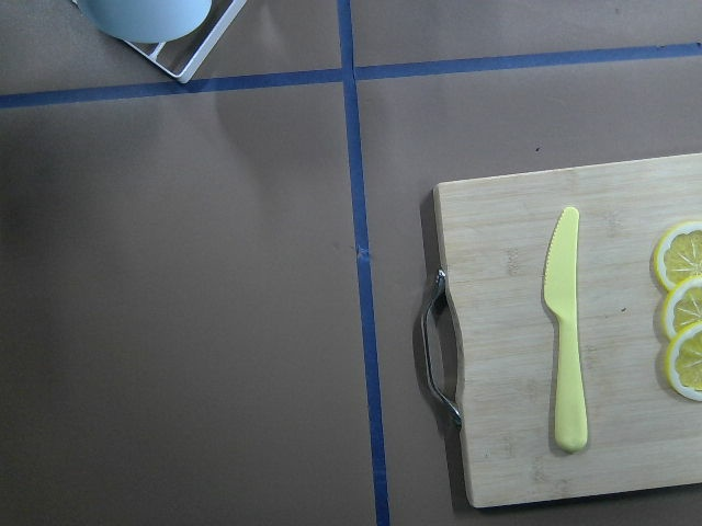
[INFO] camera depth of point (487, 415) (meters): 0.372
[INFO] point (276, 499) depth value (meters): 0.381
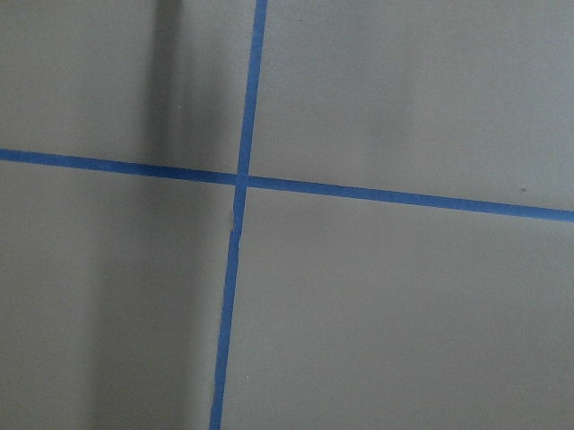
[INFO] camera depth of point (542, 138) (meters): 0.381
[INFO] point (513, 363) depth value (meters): 0.384
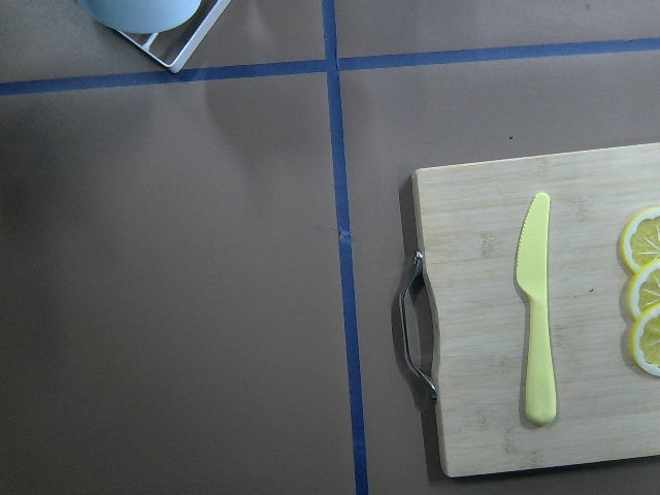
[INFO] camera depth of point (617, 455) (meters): 0.369
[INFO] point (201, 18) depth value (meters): 0.372
